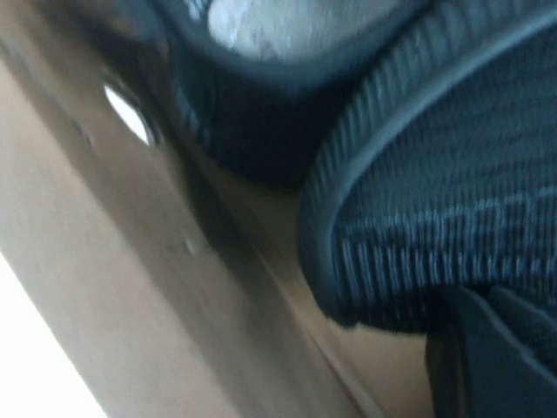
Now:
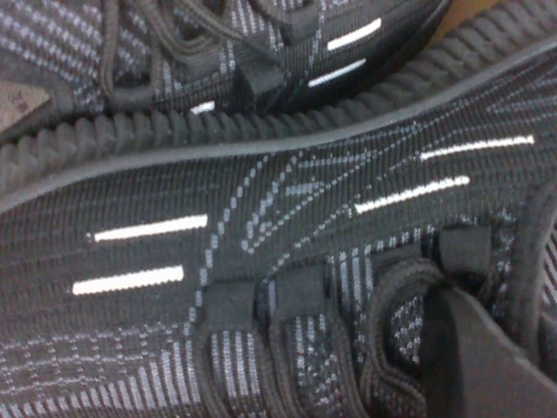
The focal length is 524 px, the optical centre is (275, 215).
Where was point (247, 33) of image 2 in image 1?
out of view
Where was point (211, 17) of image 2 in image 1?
out of view
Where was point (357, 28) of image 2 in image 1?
out of view
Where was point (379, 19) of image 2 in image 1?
out of view
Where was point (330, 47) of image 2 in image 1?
out of view
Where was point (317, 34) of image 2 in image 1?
out of view
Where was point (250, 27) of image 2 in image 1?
out of view
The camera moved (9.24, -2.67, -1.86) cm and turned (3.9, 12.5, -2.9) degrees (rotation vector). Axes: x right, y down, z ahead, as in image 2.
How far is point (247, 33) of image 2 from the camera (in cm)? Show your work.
Match in image 1: out of view, so can't triangulate
Depth ≈ 14.6 cm
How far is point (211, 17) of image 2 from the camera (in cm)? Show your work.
Match in image 1: out of view, so can't triangulate
Depth ≈ 13.6 cm
